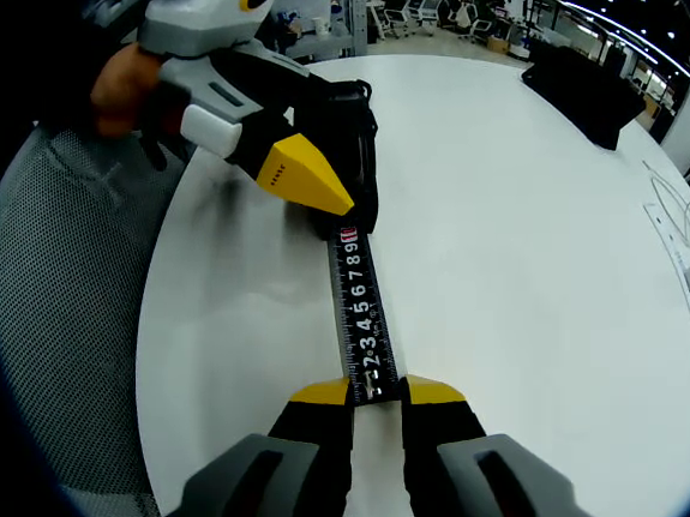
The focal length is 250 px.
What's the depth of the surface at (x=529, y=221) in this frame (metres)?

About 0.160 m

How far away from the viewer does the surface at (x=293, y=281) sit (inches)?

About 6.3 in

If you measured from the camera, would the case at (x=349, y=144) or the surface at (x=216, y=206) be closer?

The case at (x=349, y=144)

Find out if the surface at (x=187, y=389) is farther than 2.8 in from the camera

Yes

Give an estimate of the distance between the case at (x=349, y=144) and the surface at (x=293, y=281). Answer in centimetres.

About 8.9 cm

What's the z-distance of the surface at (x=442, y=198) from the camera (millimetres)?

About 179 mm

